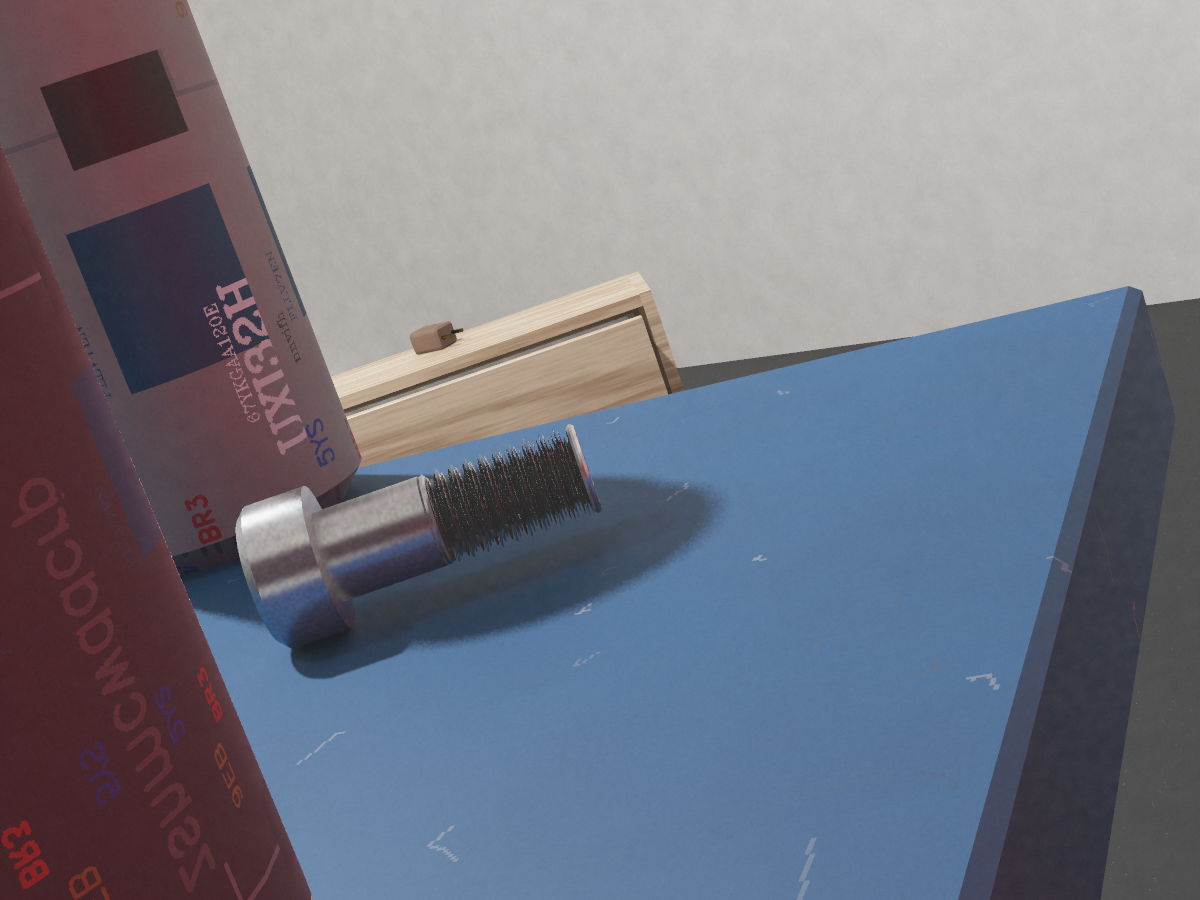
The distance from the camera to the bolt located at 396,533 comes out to 0.3 m.
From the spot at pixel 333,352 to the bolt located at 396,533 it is 5.4 m.
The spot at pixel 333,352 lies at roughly 5.7 m from the camera.
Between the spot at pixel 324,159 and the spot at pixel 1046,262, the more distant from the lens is the spot at pixel 324,159.
